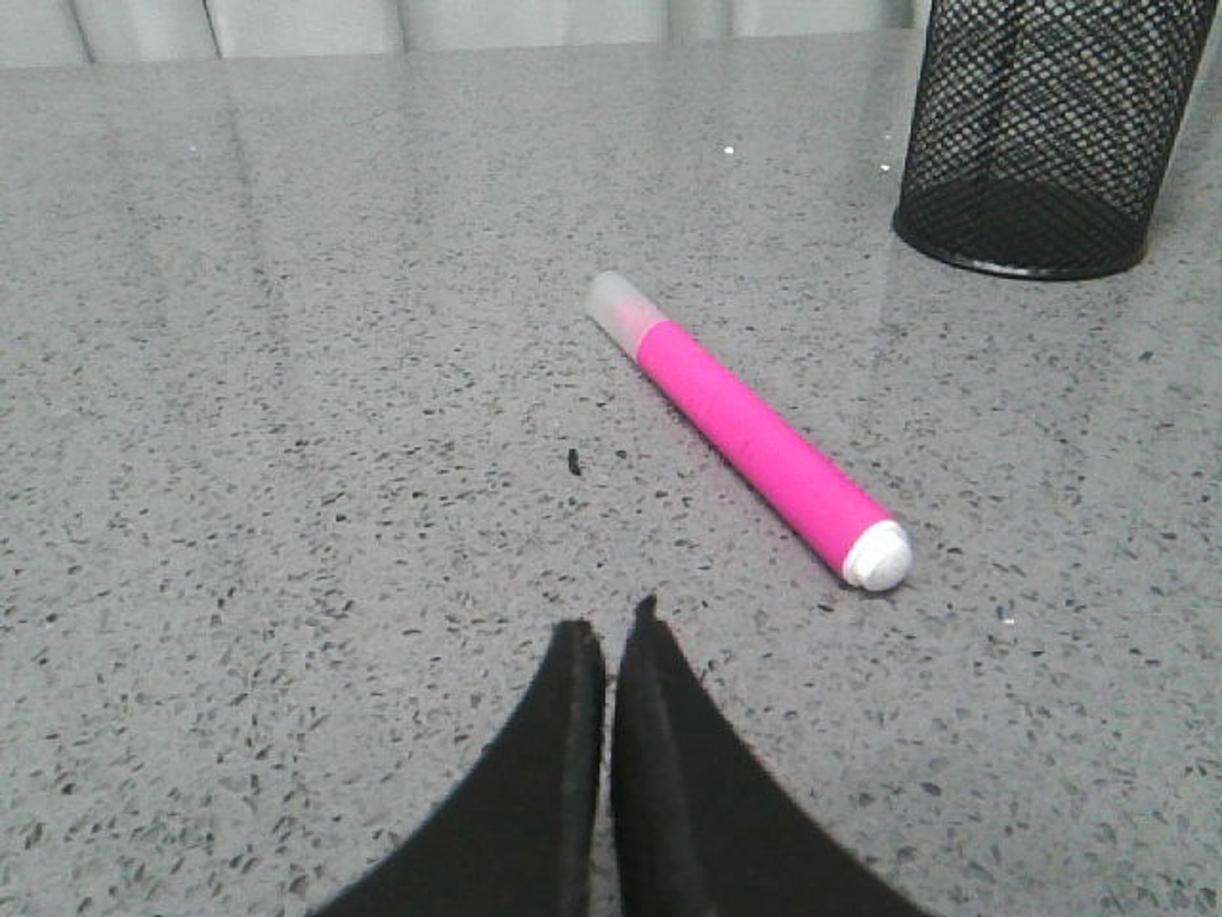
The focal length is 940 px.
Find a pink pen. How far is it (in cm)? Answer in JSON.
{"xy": [749, 426], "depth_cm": 21.5}
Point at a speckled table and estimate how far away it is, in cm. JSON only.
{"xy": [289, 383], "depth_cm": 25.8}
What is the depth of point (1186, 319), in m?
0.28
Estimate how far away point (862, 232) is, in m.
0.33
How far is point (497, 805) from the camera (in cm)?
7.4
